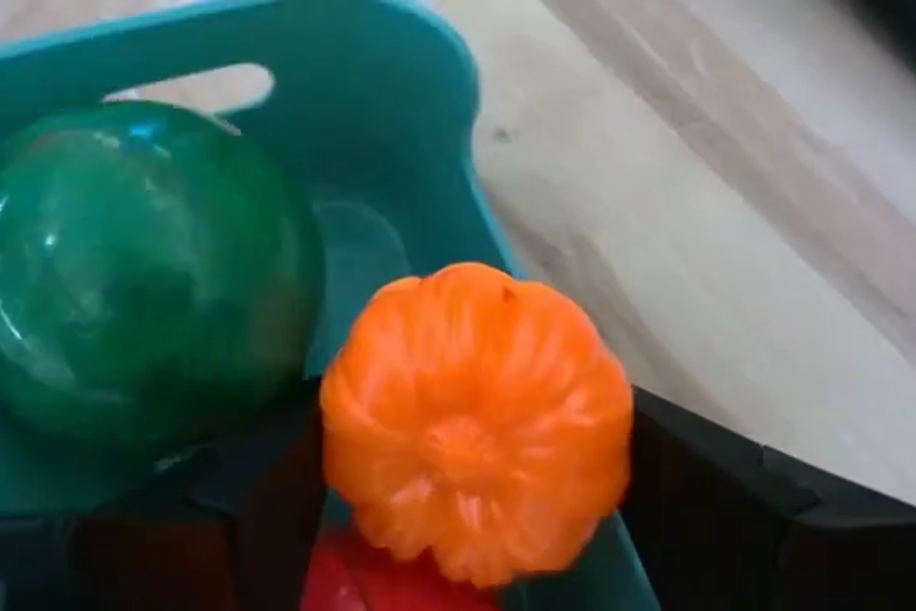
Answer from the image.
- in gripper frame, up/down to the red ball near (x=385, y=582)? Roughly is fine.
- 0.02 m down
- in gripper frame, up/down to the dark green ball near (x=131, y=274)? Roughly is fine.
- 0.03 m up
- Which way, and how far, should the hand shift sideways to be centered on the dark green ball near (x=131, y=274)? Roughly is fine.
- 0.05 m left
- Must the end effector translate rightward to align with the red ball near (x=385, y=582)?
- No
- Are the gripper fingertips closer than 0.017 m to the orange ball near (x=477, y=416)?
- No
